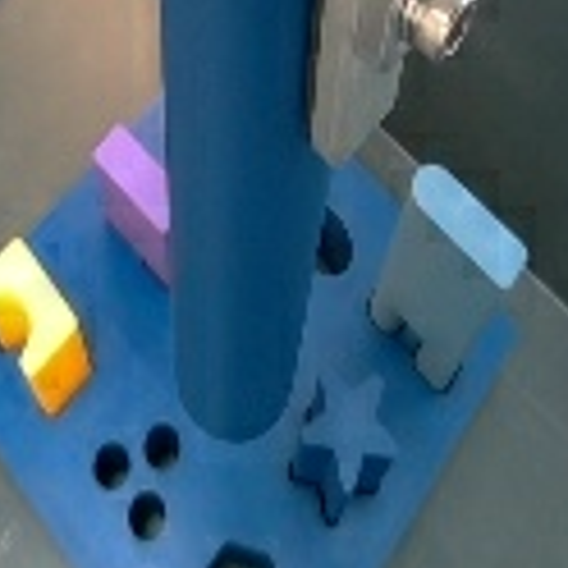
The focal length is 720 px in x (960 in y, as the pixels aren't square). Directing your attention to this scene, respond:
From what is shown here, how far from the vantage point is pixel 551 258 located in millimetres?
464

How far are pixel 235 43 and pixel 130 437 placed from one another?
0.911 ft

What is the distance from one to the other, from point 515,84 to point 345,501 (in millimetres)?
213

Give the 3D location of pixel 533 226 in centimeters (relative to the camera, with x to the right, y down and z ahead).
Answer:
(15.7, -2.8, 46.2)

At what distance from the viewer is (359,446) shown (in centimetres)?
33.0

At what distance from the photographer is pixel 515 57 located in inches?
16.40

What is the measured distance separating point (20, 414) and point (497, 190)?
0.306 meters

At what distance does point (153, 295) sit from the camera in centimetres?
39.7

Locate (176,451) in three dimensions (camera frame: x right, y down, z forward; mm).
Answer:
(-59, 68, 398)

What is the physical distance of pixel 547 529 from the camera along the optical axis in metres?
0.429

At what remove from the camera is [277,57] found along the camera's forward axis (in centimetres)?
12.2

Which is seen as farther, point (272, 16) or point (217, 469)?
point (217, 469)

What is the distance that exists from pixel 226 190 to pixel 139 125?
29.5 cm

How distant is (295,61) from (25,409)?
294 millimetres

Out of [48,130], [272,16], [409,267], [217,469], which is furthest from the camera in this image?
[48,130]

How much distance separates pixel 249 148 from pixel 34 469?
10.65 inches

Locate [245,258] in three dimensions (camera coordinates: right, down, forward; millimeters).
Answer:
(-9, -5, 162)

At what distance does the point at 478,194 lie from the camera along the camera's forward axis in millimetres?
479

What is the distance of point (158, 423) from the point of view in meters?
0.376

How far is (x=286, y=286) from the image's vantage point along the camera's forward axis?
0.175 m

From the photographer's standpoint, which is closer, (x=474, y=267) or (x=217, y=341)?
(x=217, y=341)

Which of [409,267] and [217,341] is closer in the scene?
[217,341]

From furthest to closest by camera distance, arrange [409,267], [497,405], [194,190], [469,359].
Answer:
1. [497,405]
2. [469,359]
3. [409,267]
4. [194,190]
